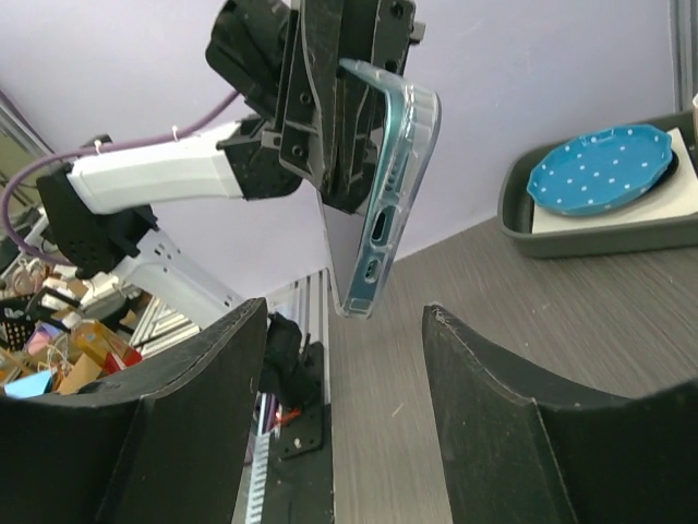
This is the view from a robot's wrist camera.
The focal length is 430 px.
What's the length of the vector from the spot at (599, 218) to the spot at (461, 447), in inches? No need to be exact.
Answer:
Approximately 24 inches.
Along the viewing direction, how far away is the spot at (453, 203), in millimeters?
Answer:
833 millimeters.
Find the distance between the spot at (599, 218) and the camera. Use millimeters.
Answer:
I'd say 594 millimeters.
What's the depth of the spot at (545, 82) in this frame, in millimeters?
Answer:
Close to 711 millimeters.
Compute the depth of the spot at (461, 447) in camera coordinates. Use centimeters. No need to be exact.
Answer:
The spot at (461, 447) sits about 10 centimeters away.
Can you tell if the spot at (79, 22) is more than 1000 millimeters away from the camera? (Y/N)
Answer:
N.
